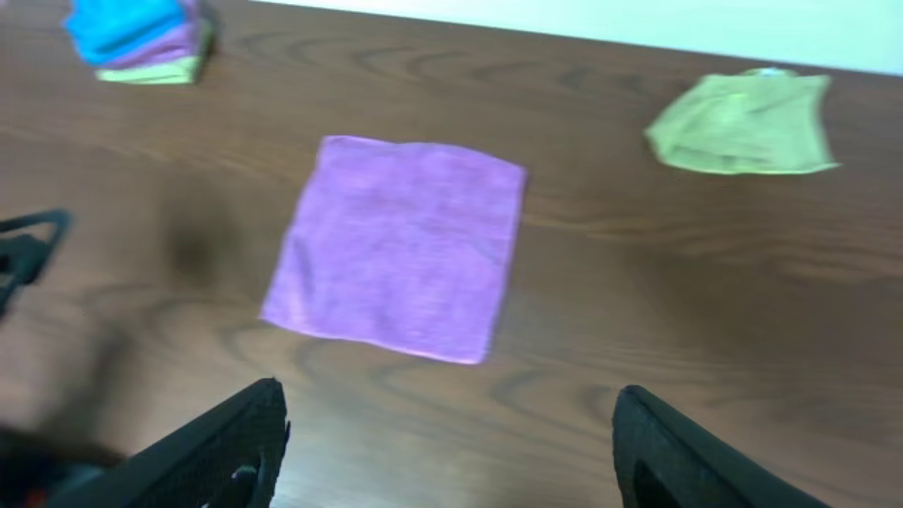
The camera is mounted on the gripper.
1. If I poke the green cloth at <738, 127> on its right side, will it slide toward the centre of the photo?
yes
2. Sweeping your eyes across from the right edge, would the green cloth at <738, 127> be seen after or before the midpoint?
before
